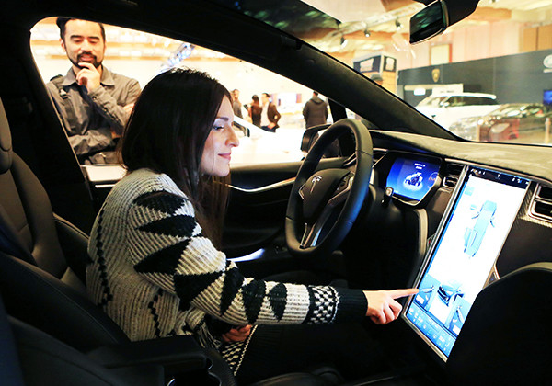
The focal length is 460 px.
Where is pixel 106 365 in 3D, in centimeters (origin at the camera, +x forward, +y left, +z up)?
(78, 29, -29)

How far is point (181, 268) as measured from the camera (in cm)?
94

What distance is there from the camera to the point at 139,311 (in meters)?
1.02

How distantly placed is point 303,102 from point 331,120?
3248 mm

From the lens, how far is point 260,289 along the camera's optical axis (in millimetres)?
1023

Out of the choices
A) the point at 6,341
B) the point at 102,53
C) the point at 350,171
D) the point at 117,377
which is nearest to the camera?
the point at 6,341

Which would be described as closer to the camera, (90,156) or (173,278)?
(173,278)

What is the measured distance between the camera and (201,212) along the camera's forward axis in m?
1.23

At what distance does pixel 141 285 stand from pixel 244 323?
24cm

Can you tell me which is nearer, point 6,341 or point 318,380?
point 6,341

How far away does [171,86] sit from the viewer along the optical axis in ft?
3.63

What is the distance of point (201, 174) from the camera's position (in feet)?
4.00

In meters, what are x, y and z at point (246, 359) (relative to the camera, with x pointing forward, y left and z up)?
(1.25, 0.08, -0.45)

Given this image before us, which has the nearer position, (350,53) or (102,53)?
(350,53)

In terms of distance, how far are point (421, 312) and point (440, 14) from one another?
83 centimetres

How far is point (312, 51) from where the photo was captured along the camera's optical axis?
172 cm

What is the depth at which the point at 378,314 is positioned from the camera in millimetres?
1092

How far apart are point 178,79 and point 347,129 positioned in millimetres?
589

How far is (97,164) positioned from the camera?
2430 mm

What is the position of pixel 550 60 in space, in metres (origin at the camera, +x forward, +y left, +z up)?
(5.24, -3.12, 1.51)

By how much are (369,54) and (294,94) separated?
3553 mm

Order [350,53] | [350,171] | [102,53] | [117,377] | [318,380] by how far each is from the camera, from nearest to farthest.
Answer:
[117,377], [318,380], [350,171], [350,53], [102,53]

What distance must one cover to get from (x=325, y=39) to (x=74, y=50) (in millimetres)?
1227
